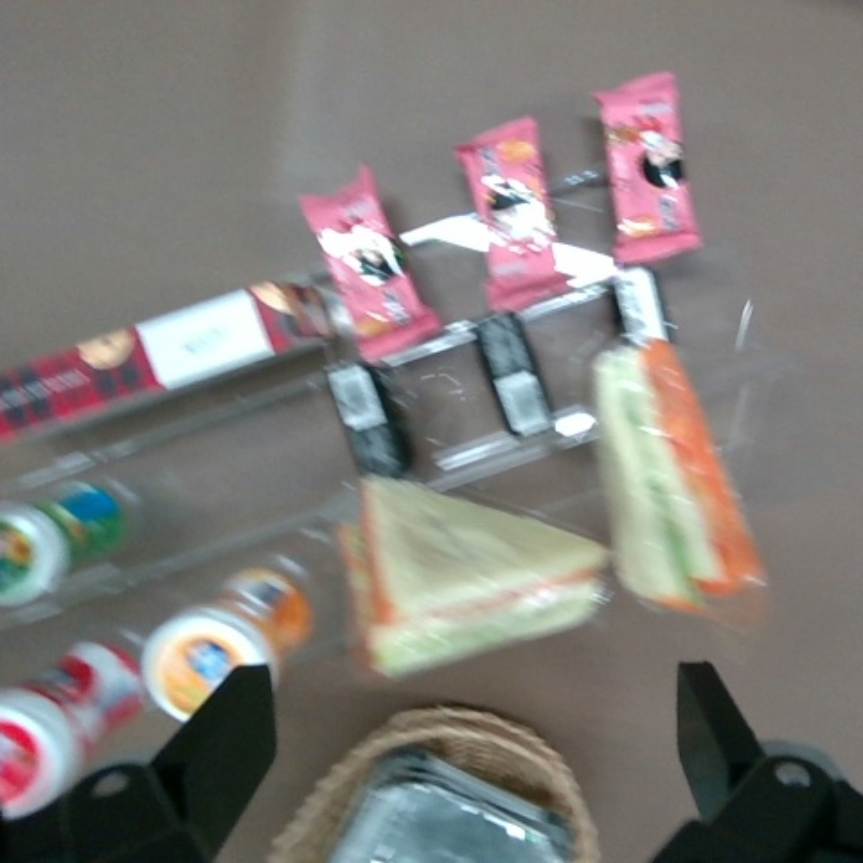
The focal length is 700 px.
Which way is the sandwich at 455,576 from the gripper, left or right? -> left
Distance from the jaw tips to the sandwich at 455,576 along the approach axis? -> 0.167m
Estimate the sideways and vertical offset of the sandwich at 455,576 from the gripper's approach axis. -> left by 0.024m and down by 0.036m
